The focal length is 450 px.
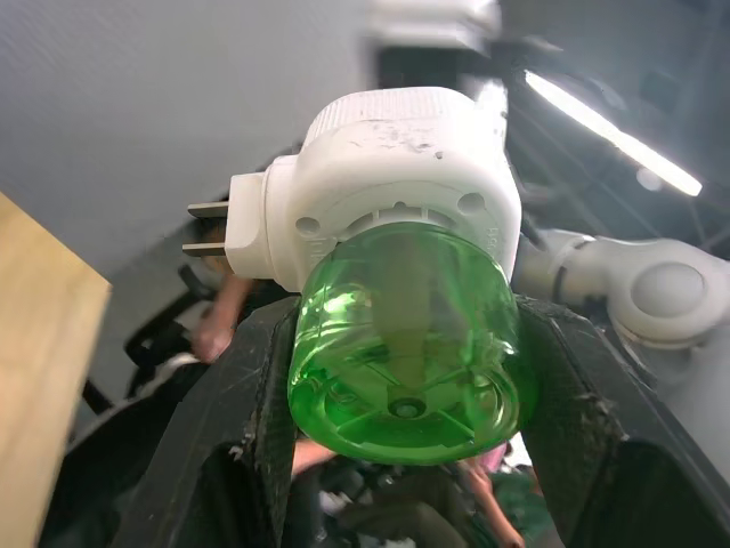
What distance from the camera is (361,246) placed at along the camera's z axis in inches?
3.36

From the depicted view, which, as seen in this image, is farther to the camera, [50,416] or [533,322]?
[50,416]

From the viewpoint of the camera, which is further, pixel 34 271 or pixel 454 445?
pixel 34 271

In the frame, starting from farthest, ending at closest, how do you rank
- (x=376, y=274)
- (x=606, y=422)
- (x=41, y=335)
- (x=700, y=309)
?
(x=41, y=335) > (x=700, y=309) > (x=376, y=274) > (x=606, y=422)

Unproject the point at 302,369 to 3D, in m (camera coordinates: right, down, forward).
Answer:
(-0.010, 0.016, 0.072)

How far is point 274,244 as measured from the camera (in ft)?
0.371

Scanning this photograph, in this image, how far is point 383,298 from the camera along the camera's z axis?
0.249 ft

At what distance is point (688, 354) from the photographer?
0.257m

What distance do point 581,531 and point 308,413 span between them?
0.045m

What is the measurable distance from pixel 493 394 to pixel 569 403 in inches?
0.46

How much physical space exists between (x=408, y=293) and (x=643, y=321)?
0.245 meters

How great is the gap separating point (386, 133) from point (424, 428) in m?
0.060

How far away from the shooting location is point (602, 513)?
62mm

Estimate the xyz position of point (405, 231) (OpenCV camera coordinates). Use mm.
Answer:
(8, -8, 86)

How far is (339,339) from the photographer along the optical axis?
0.071 m

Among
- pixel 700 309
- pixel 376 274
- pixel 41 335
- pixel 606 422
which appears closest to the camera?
pixel 606 422

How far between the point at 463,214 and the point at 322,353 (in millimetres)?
45

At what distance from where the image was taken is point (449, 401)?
0.245 ft

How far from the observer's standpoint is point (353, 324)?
2.87 inches

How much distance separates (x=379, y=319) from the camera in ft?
0.237

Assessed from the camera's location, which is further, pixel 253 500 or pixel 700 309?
pixel 700 309

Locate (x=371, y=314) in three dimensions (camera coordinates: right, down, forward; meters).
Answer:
(0.001, 0.007, 0.074)

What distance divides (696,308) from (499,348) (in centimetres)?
24.6
